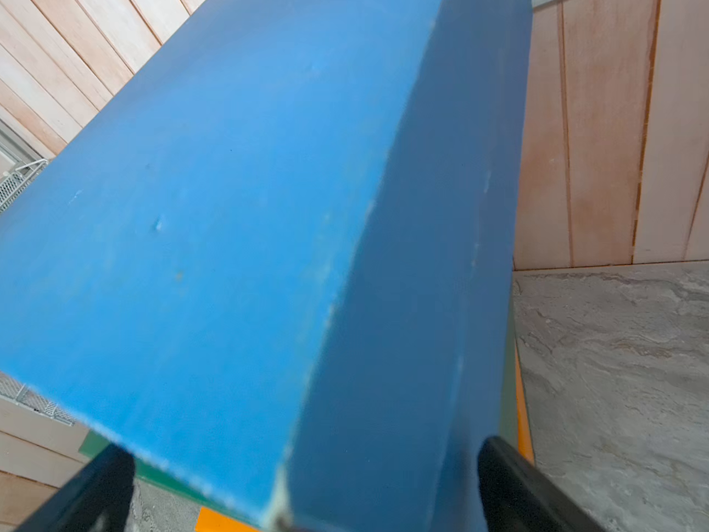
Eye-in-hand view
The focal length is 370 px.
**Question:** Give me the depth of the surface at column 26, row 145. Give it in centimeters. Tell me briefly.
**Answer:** It's 62.8 cm away.

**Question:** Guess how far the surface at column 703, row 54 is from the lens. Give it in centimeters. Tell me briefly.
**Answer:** Around 35.8 cm.

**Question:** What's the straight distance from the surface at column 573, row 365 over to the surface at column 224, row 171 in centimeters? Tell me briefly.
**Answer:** approx 50.3 cm

